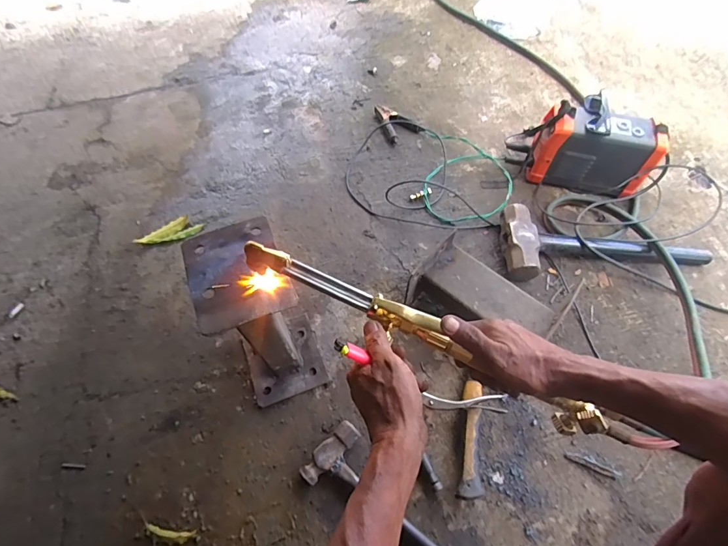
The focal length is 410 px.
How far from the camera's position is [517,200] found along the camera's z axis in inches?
36.45

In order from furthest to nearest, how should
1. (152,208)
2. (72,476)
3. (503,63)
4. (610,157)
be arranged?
(503,63), (152,208), (610,157), (72,476)

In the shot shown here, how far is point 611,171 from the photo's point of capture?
86.6 cm

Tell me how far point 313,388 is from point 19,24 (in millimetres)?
1435

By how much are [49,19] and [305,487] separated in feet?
5.046

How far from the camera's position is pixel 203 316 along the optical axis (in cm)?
53.0

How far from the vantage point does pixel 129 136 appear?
3.402 ft

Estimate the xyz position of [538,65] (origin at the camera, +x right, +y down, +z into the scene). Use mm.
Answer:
(510, -604, 1168)

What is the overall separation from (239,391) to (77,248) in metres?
0.481

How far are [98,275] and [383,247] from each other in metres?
0.577

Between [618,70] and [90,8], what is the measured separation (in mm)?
1613

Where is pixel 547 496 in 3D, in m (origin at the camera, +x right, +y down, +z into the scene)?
(0.280, 0.339, 0.605)

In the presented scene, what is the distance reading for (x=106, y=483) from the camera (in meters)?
0.633

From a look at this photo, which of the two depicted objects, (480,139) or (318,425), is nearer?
(318,425)

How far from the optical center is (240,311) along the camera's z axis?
1.754ft

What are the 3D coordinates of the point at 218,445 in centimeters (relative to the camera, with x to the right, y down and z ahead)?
(-23.2, 27.8, 66.5)

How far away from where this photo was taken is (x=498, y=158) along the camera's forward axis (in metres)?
0.963

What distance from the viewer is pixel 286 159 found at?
1002mm

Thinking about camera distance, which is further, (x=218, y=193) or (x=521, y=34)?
(x=521, y=34)

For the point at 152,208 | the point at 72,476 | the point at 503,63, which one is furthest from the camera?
the point at 503,63

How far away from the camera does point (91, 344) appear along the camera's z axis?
75.8 centimetres

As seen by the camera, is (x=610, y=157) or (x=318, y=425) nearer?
(x=318, y=425)

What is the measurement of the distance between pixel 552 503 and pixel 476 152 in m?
0.753
